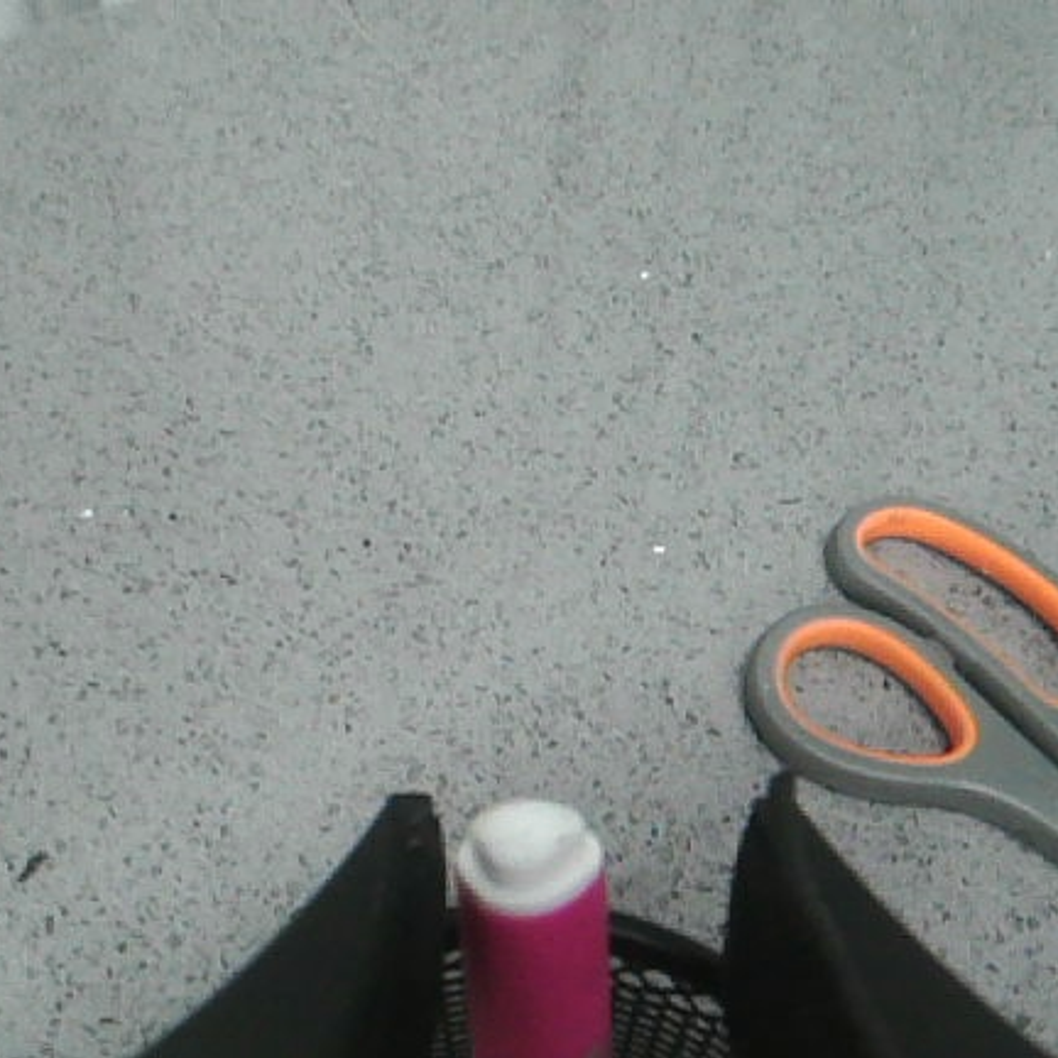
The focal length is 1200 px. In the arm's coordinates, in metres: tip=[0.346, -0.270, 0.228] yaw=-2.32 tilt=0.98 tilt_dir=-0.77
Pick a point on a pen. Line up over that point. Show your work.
Pen: at (537, 1005)
Where the gripper would land: (585, 907)
Offset right in the picture: about -0.004 m
Offset up in the picture: about -0.007 m
Picture right, in the arm's axes = (cos(yaw), sin(yaw)) = (cos(-2.32), sin(-2.32)) = (-0.681, -0.732)
Picture up, in the arm's axes = (-sin(yaw), cos(yaw)) = (0.732, -0.681)
Move = offset right * picture right + offset up * picture up = -0.004 * (-0.681, -0.732) + (-0.007) * (0.732, -0.681) = (-0.002, 0.008) m
New position = tip + move = (0.346, -0.270) + (-0.002, 0.008) = (0.344, -0.262) m
Length of the move = sqrt((-0.002)^2 + 0.008^2) = 0.008 m
Already lined up (within 0.02 m)? 0.008 < 0.02, so yes
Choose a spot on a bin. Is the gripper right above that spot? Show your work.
Bin: at (667, 1056)
Where the gripper would land: (585, 907)
Offset right in the picture: about 0.012 m
Offset up in the picture: about -0.007 m
Picture right, in the arm's axes = (cos(yaw), sin(yaw)) = (cos(-2.32), sin(-2.32)) = (-0.681, -0.732)
Picture up, in the arm's axes = (-sin(yaw), cos(yaw)) = (0.732, -0.681)
Move = offset right * picture right + offset up * picture up = 0.012 * (-0.681, -0.732) + (-0.007) * (0.732, -0.681) = (-0.013, -0.004) m
New position = tip + move = (0.346, -0.270) + (-0.013, -0.004) = (0.333, -0.274) m
Length of the move = sqrt((-0.013)^2 + (-0.004)^2) = 0.014 m
Lined up (within 0.02 m)? 0.014 < 0.02, so yes
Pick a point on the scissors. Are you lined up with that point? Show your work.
Scissors: at (985, 711)
Where the gripper would land: (585, 907)
Offset right in the picture: about 0.090 m
Offset up in the picture: about 0.081 m
Picture right, in the arm's axes = (cos(yaw), sin(yaw)) = (cos(-2.32), sin(-2.32)) = (-0.681, -0.732)
Picture up, in the arm's axes = (-sin(yaw), cos(yaw)) = (0.732, -0.681)
Move = offset right * picture right + offset up * picture up = 0.090 * (-0.681, -0.732) + 0.081 * (0.732, -0.681) = (-0.002, -0.121) m
New position = tip + move = (0.346, -0.270) + (-0.002, -0.121) = (0.344, -0.391) m
Length of the move = sqrt((-0.002)^2 + (-0.121)^2) = 0.121 m
Lined up (within 0.02 m)? 0.121 >= 0.02, so no
